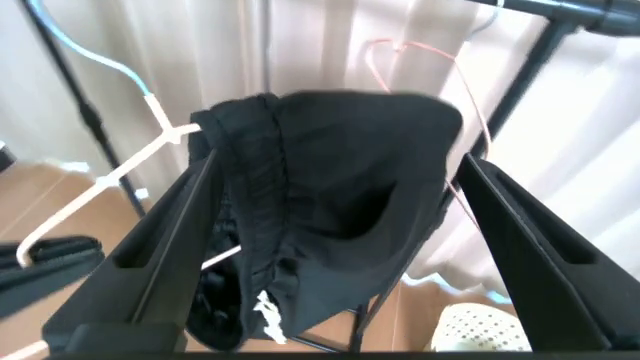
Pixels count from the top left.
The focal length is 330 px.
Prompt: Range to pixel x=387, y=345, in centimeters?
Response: Roughly 120.9 centimeters

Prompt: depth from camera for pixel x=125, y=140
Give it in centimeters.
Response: Roughly 111.5 centimeters

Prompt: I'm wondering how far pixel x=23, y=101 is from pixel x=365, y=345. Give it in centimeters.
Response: Roughly 150.5 centimeters

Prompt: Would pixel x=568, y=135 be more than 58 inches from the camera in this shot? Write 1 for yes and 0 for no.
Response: 0

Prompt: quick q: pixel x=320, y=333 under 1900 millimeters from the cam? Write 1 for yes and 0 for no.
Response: 1

